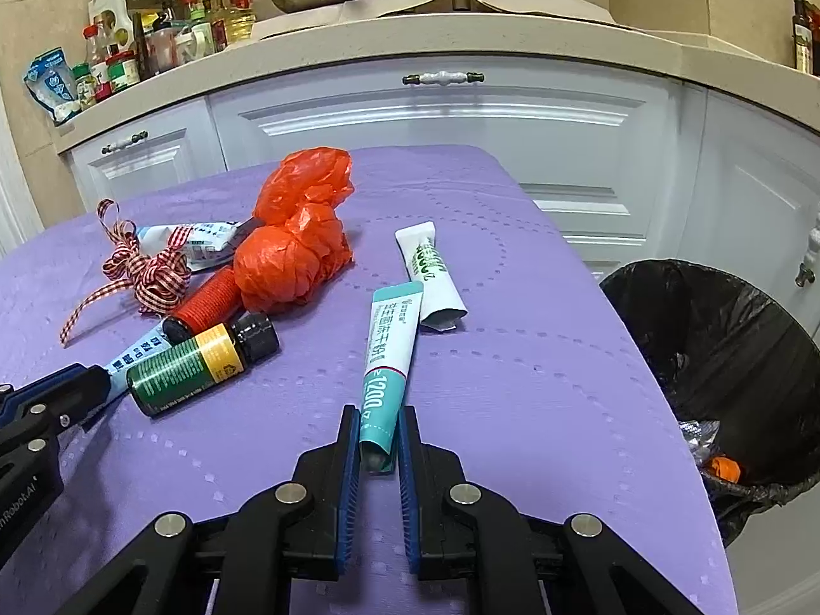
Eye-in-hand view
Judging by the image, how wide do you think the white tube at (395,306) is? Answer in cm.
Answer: Just about 1.4 centimetres.
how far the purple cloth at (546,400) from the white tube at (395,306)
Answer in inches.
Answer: It comes to 2.9 inches.
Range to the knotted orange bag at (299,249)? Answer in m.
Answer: About 0.174 metres.
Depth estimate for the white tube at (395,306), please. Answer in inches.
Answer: About 6.5 inches from the camera.
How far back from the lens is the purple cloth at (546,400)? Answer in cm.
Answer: The depth is 13.5 centimetres.
